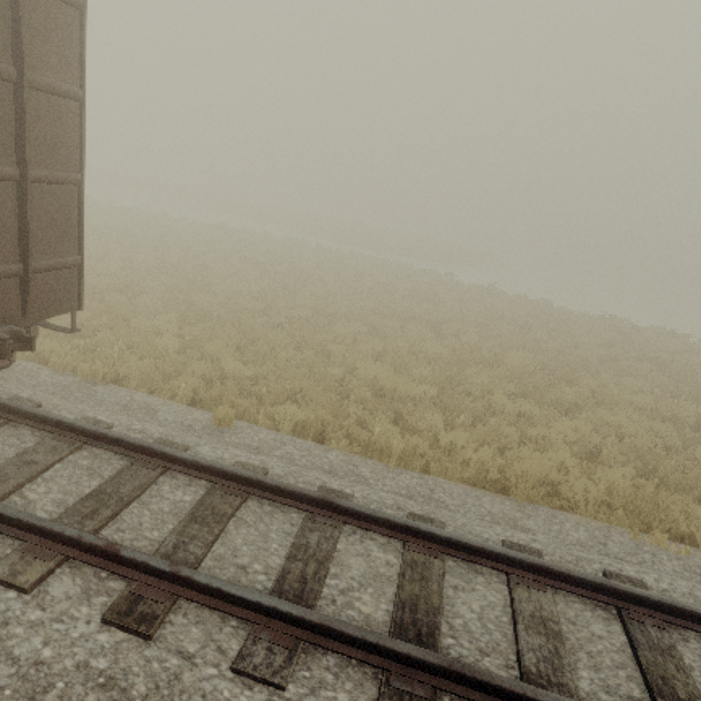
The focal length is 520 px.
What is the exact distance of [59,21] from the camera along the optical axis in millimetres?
5180

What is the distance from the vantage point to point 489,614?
436 cm

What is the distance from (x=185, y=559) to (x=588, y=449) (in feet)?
26.3

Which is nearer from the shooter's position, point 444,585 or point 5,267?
point 444,585

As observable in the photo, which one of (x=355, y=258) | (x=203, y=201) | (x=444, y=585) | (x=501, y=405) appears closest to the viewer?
(x=444, y=585)

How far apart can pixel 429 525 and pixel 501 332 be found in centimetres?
1213

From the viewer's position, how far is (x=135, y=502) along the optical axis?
4.71 metres

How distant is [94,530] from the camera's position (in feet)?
13.7

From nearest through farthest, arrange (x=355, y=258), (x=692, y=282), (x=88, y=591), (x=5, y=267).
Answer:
(x=88, y=591), (x=5, y=267), (x=355, y=258), (x=692, y=282)

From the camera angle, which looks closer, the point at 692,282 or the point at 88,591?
the point at 88,591

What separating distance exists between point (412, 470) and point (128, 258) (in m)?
14.7

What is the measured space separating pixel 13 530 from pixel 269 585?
214 centimetres

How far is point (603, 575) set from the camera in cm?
525

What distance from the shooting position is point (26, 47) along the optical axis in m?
4.84

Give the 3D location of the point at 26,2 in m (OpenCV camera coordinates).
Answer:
(-2.99, -3.18, 4.76)

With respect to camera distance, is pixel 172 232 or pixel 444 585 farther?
pixel 172 232

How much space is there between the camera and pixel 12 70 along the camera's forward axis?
4681 millimetres

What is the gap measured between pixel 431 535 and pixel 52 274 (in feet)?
16.5

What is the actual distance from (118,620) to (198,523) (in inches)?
48.5

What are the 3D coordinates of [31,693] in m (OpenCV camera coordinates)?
(-2.01, 2.15, 2.94)

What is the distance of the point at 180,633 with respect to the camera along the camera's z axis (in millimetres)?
3458
